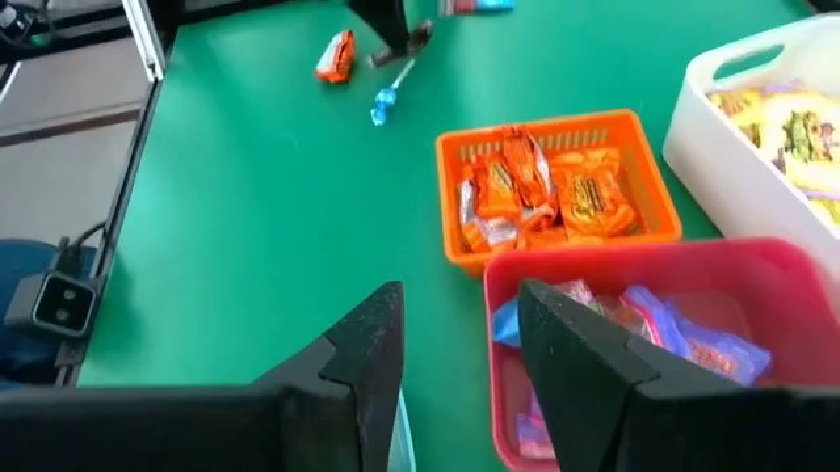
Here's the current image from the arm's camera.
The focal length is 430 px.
> When listing objects in order starting from the image's right edge, does the orange candy located at (336,55) come before or after the gripper?
(a) after
(b) before
a
> If this picture were projected onto a screen, which side would the white bin located at (735,144) be on for the audience in front: right or left?
(a) left
(b) right
b
> If air were blown at the white bin located at (735,144) from the photo's middle outward, which way would the white bin located at (735,144) be pushed, left or right?
(a) right
(b) left
a
